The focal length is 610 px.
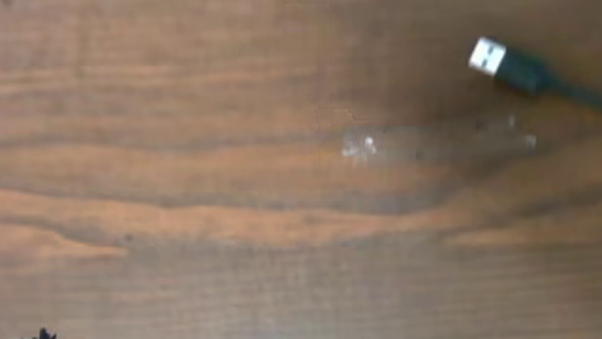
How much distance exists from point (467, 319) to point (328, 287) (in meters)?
0.059

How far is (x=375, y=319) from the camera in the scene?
25.1 centimetres

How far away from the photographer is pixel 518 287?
24.3 centimetres

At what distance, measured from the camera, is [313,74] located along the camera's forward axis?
27.9cm

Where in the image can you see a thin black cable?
[597,102]

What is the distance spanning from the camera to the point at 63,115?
0.971 feet

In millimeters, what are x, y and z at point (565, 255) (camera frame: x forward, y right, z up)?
(243, 109, -35)

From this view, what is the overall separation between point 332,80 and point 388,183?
0.178 feet

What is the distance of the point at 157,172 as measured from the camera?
28.2 cm

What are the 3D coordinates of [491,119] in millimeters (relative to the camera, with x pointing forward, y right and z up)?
(260, 83, 22)

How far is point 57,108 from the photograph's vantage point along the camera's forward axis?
29.7cm

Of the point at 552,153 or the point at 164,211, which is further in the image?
the point at 164,211

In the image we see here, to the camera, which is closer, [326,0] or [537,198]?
[537,198]

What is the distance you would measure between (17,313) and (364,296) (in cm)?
15.3

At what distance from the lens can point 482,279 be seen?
0.809ft

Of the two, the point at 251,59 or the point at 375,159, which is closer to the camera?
the point at 375,159

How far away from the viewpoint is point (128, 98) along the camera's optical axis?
0.292 m

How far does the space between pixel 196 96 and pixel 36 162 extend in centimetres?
8.0
